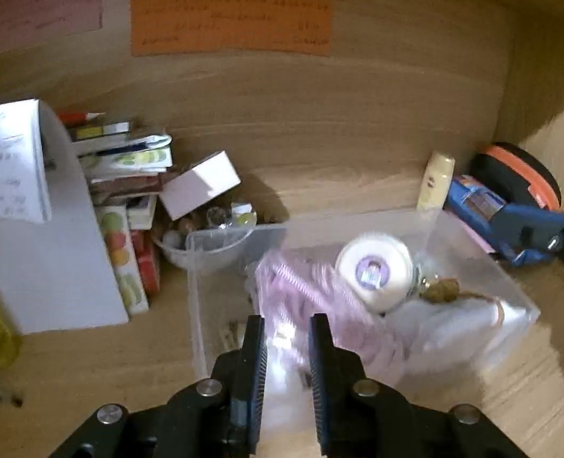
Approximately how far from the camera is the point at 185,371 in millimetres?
236

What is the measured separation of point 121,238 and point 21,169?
11.8 centimetres

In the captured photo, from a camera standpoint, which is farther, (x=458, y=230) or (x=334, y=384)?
(x=458, y=230)

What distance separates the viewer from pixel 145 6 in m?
0.24

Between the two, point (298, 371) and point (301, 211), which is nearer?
point (298, 371)

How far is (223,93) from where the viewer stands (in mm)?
314

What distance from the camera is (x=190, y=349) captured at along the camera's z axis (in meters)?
0.26

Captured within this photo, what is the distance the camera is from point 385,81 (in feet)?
1.17

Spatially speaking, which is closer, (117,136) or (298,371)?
(298,371)

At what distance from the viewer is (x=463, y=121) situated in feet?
1.38

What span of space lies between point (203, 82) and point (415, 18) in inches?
10.31

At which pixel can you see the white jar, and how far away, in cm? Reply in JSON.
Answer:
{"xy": [375, 272], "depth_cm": 25.8}

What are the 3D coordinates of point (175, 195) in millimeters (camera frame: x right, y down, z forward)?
(-95, -30, 282)

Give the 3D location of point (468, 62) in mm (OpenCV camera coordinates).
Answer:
(260, -238, 367)

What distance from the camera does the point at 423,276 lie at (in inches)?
13.03

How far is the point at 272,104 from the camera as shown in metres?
0.34

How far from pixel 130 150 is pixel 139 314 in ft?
0.49

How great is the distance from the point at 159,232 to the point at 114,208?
0.207 ft
